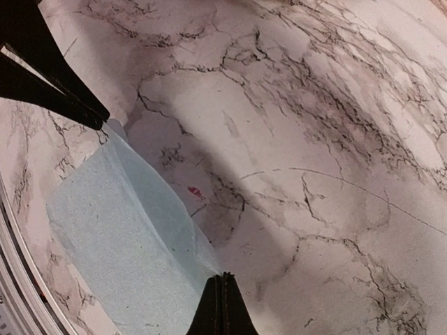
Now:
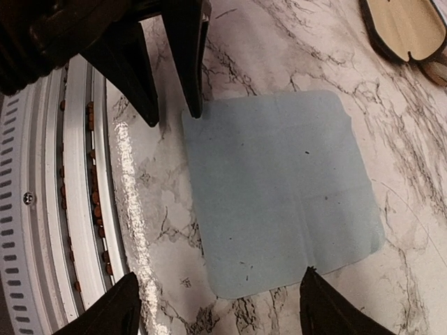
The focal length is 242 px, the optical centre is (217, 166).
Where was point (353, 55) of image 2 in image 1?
[214, 14]
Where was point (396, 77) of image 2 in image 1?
[285, 9]
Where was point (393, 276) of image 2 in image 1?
[344, 273]
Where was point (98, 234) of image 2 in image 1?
[51, 310]
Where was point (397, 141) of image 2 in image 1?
[304, 97]
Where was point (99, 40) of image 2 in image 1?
out of view
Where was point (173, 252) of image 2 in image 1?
[97, 313]
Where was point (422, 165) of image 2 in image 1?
[353, 112]
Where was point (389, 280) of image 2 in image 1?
[340, 280]
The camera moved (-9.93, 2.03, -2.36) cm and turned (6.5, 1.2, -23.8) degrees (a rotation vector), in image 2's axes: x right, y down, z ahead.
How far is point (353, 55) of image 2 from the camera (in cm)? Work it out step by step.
Same point in image 1: (214, 14)
Lens distortion: too large to triangulate
Depth by eye ≈ 20.2 cm
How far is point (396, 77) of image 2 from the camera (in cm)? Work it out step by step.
Same point in image 1: (285, 9)
Lens distortion: too large to triangulate
Depth by eye ≈ 19.9 cm
